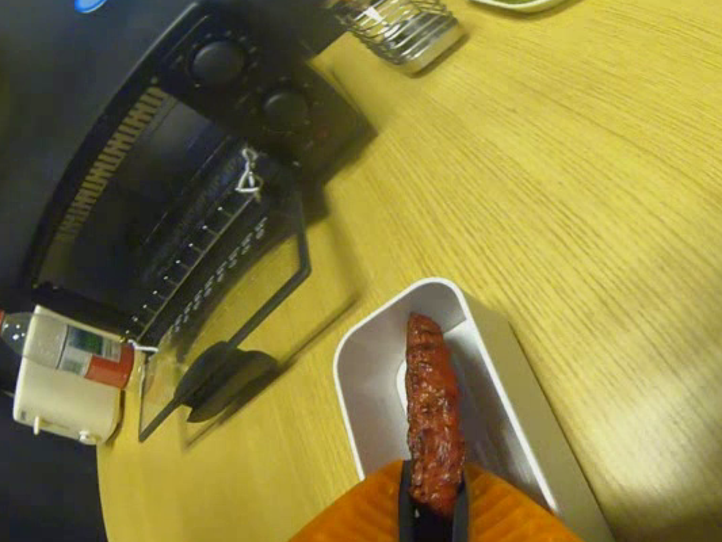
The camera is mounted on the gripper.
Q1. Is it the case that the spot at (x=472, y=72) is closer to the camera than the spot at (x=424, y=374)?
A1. no

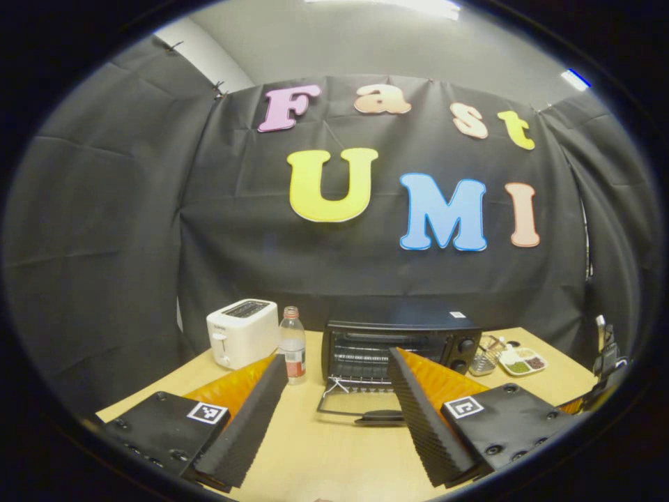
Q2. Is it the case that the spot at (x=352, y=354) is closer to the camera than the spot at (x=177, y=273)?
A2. yes

